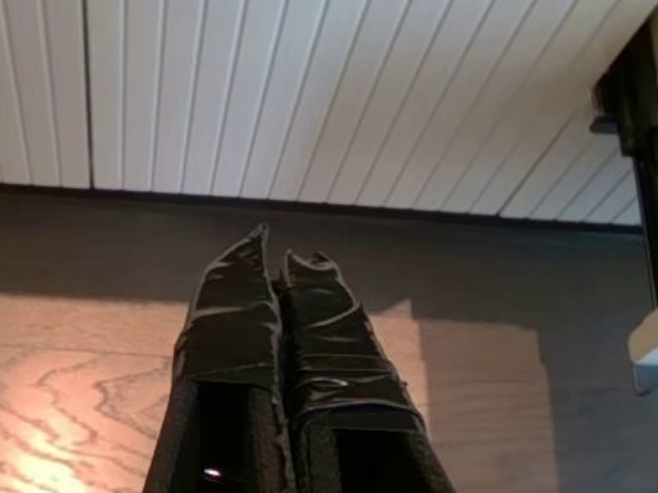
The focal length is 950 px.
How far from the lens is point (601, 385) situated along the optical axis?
0.833 m

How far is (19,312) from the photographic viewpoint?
0.759 meters

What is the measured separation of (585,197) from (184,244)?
0.318m

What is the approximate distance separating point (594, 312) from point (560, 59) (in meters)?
0.343

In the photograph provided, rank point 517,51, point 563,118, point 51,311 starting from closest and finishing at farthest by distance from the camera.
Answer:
point 517,51 → point 563,118 → point 51,311

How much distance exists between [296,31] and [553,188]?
25.7 cm

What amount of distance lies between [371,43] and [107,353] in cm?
34.9

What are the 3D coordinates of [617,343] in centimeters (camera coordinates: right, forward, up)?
(24.0, 85.4, -8.4)

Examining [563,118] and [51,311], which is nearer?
[563,118]

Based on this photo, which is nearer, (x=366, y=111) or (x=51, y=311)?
(x=366, y=111)

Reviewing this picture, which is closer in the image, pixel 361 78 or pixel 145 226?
pixel 361 78

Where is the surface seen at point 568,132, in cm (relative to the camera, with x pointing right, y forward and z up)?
(14.8, 64.7, 7.1)

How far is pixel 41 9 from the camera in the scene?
0.510 metres

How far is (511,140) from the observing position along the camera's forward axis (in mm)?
655

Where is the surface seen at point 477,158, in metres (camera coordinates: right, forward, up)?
(0.097, 0.672, 0.058)

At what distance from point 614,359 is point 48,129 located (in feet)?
1.674

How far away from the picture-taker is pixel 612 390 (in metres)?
0.833

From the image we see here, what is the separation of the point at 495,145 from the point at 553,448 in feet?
0.914

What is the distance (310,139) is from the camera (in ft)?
2.096

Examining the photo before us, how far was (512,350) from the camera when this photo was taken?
83.2 centimetres

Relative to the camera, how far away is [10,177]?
660 millimetres

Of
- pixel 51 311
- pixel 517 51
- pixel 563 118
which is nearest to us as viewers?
pixel 517 51

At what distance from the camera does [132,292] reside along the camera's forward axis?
2.582 feet
